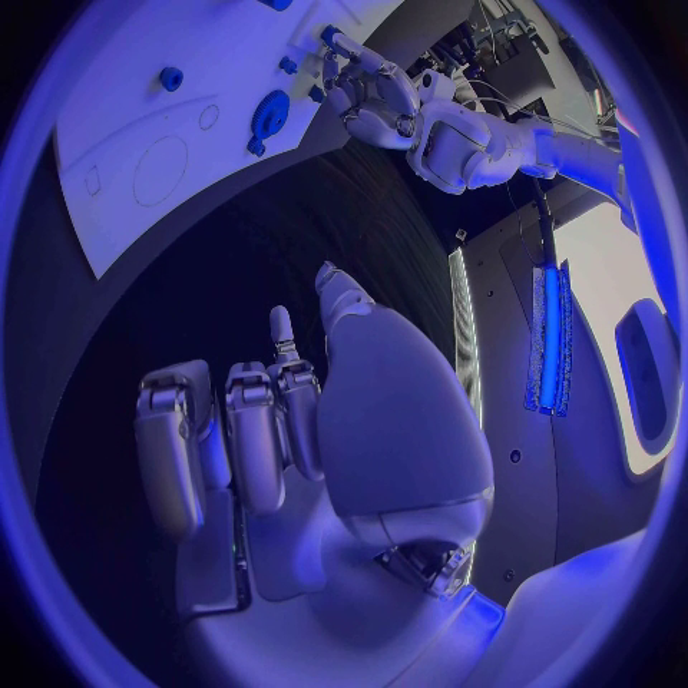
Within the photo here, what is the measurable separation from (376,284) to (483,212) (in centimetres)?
264.9

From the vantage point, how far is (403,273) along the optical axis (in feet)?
4.15

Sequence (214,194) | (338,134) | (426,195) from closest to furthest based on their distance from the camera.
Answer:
(214,194) < (338,134) < (426,195)

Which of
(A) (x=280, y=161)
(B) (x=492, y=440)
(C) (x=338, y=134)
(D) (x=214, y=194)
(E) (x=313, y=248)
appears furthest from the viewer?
(B) (x=492, y=440)

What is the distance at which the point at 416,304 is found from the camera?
4.157 ft

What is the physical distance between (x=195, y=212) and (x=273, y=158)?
0.18m

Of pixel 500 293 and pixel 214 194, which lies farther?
pixel 500 293

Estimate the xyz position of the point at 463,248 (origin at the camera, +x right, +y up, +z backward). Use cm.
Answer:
(196.9, 120.4, -254.4)

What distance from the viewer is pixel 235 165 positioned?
0.697 feet

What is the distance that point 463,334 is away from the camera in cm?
178.0

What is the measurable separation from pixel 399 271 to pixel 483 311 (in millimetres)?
1241

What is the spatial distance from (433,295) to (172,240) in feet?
5.85

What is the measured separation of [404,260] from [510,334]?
3.736 feet

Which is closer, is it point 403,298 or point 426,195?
point 403,298

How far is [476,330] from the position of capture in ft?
5.50

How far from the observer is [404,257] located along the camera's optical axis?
1.37 metres

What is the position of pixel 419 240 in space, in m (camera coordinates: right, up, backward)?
(0.840, 0.868, -1.810)

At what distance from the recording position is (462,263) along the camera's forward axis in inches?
93.97

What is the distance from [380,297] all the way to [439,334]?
0.77 meters

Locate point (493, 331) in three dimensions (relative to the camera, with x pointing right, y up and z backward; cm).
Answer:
(148.2, 9.4, -150.3)

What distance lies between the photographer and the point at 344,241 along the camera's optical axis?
87.8 centimetres

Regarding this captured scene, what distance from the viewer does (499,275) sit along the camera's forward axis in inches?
68.20
